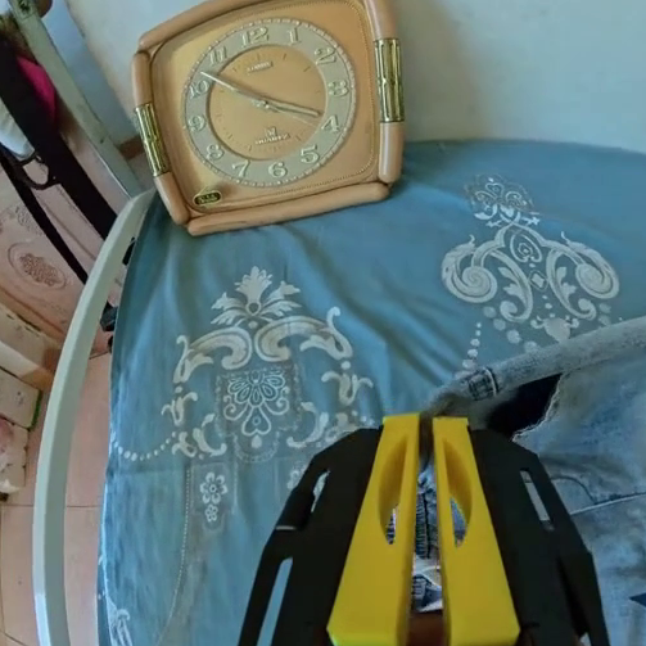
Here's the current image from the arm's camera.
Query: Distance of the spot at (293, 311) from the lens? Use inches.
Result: 18.2 inches
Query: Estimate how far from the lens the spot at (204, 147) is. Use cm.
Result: 53.6 centimeters
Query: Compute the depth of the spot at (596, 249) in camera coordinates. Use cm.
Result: 40.5 centimeters
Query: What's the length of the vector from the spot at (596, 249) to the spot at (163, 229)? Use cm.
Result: 66.8 centimeters
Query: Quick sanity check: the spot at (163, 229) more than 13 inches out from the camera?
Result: yes
